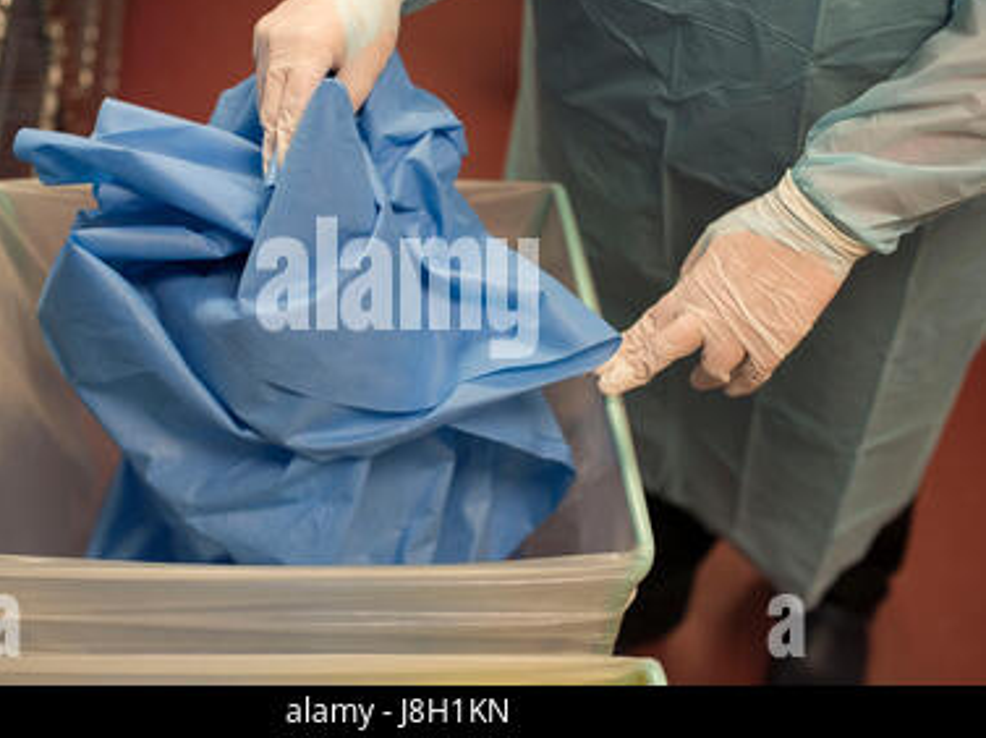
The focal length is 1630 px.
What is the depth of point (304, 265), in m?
0.887
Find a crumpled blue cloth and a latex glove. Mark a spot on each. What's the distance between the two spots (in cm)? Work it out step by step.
Crumpled blue cloth: pixel (299, 393), depth ≈ 88.4 cm
Latex glove: pixel (741, 297), depth ≈ 101.2 cm
Gap in the image plane ≈ 27.2 cm
Depth gap = 101.2 - 88.4 = 12.8 cm
Distance = √(gap in the image plane² + depth gap²) = √(27.2² + 12.8²) = 30.1 cm
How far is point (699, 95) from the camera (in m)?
1.102
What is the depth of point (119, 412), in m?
0.938
